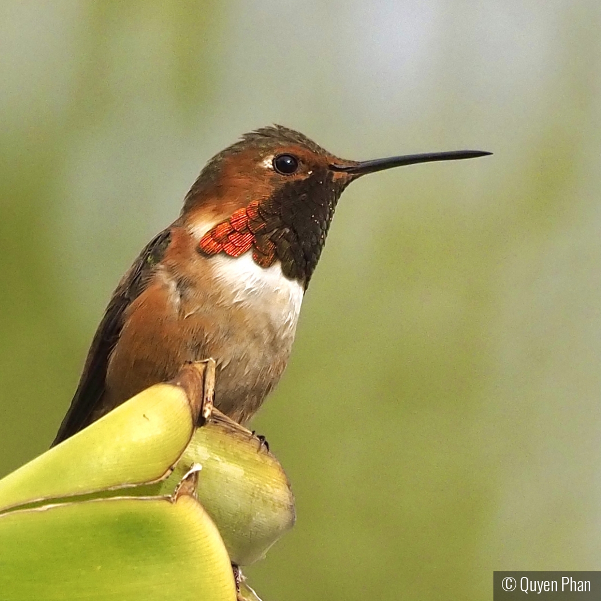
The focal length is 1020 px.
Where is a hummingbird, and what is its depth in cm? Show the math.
Location: (224, 275)
Endpoints: (56, 443), (332, 155)
Size in pixels = √((332 − 56)² + (443 − 155)²) = 399 px
Real size ≈ 4.2 cm
Distance from the camera = focal length × real size ÷ size in pixels = 1020 × 4.2 ÷ 399 = 10.7 cm
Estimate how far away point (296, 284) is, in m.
0.108
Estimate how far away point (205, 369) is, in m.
0.075
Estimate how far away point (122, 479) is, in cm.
6.7
